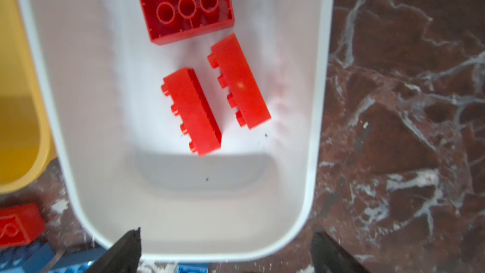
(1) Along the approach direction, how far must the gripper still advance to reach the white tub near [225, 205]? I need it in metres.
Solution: 0.070 metres more.
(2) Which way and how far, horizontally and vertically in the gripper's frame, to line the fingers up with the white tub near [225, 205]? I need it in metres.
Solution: Go 0.004 metres right and 0.053 metres down.
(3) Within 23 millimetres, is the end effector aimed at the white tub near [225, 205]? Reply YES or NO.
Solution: NO
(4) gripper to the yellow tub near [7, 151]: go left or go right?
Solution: Going by the photo, left.
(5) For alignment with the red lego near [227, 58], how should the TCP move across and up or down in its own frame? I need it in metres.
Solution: Move the gripper 0.005 metres right and 0.070 metres up.
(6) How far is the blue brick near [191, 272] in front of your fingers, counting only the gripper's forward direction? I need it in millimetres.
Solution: The blue brick near [191, 272] is 56 millimetres ahead.
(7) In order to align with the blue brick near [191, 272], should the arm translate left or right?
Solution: Pretty sure it's left.
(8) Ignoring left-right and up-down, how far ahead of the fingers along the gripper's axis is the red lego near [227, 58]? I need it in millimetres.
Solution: Roughly 80 millimetres.
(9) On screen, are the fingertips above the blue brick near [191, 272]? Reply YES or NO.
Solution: YES.
